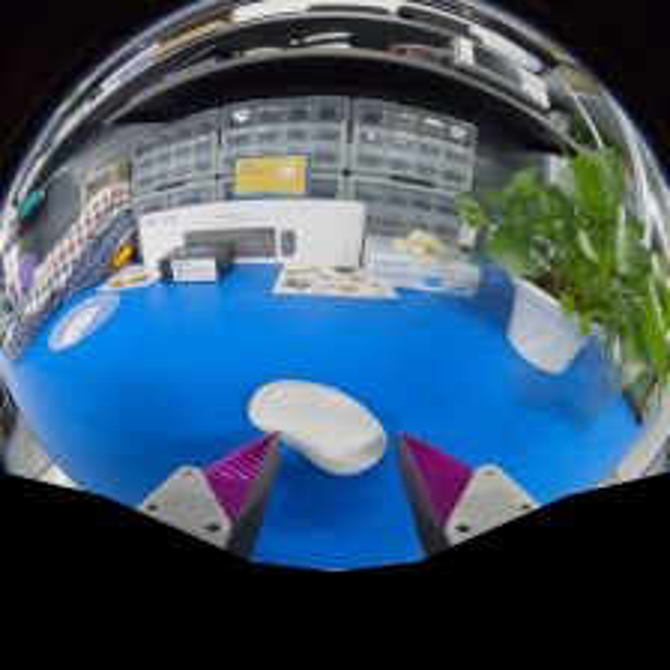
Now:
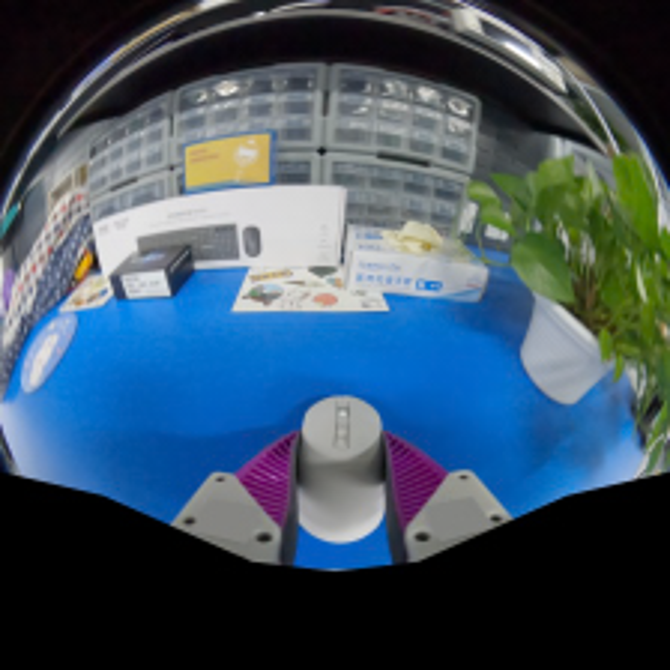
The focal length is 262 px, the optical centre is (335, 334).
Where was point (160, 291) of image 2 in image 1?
[207, 277]
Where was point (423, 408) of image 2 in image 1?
[423, 359]
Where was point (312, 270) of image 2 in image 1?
[336, 269]
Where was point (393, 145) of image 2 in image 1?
[404, 169]
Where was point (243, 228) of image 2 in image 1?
[281, 232]
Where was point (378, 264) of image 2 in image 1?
[389, 262]
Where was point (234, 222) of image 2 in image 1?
[274, 226]
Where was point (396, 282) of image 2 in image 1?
[404, 278]
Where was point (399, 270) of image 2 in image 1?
[406, 268]
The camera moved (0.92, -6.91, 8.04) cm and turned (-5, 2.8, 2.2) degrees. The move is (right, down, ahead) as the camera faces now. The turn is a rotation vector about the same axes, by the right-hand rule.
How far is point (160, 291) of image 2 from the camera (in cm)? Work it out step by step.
Same point in image 1: (207, 277)
Lens distortion: too large to triangulate
Depth ~ 33.6 cm
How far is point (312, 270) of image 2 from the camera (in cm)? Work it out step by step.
Same point in image 1: (336, 269)
Lens distortion: small
Corrected for the turn = (336, 269) rotated by (5, -2.8, -2.2) degrees = (320, 244)
Shift in y = 244 - 270 = -26 px
Pixels from centre = 244 - 334 = -90 px
Depth = (focal length * move down - pixels from centre * move ahead) / shift = (262 * (-6.91) - (-90) * 8.04) / (-26) = (-1810.42 - (-723.6)) / (-26) = -1086.82 / (-26) = 41.8 cm
